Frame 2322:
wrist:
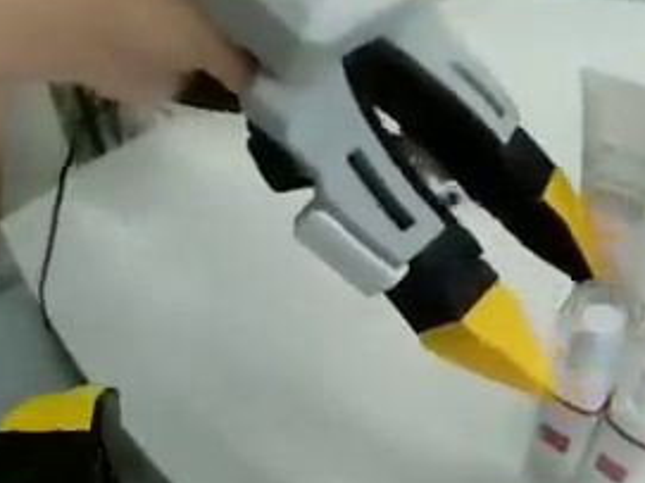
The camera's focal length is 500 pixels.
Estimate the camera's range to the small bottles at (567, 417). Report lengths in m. about 0.174 meters
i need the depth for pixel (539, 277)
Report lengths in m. about 0.335 meters
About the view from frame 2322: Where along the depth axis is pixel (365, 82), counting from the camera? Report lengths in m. about 0.168 meters
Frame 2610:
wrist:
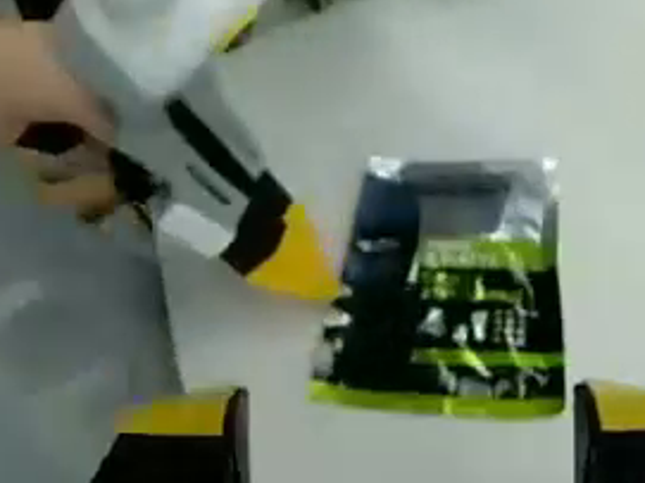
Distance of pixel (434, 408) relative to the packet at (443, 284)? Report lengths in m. about 0.069 meters
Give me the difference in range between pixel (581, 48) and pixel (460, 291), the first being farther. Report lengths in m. about 0.104 meters
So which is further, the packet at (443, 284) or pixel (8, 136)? the packet at (443, 284)
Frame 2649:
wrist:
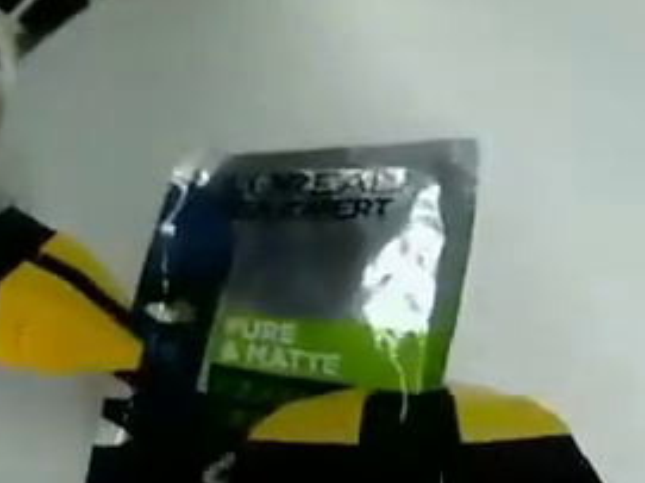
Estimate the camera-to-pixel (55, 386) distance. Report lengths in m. about 0.184 meters
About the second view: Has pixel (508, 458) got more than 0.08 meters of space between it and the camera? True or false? true
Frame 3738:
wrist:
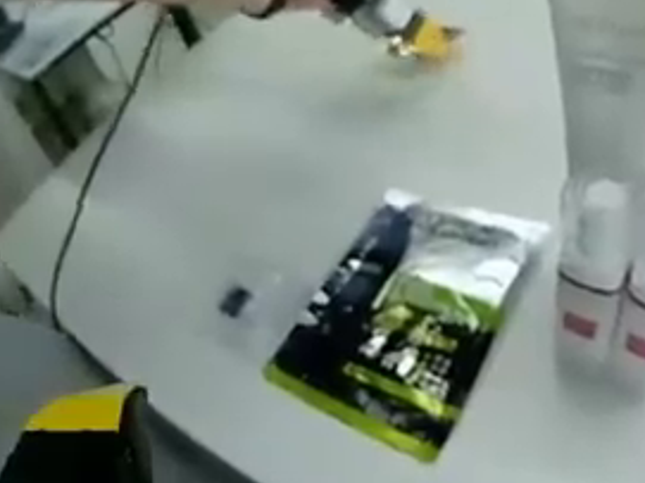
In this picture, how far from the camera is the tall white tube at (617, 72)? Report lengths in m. about 0.149 meters
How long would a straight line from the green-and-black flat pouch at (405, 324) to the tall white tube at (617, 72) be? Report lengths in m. about 0.181 meters
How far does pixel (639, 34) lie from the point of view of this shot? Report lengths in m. about 0.134 meters
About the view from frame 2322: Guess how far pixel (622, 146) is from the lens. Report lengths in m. about 0.154 meters
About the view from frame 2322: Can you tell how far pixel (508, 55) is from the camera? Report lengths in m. about 0.682 meters
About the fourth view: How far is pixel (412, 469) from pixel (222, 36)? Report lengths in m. about 0.659 meters
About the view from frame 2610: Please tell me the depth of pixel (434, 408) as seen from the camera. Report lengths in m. about 0.217 meters
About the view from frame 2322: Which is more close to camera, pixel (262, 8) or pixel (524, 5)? pixel (262, 8)
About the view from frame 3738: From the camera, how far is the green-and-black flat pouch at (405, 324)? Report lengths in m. about 0.283 meters
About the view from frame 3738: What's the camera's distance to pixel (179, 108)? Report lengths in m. about 0.581 meters
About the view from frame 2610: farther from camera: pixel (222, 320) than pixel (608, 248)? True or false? true
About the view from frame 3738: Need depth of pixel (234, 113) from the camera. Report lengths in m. about 0.526 meters
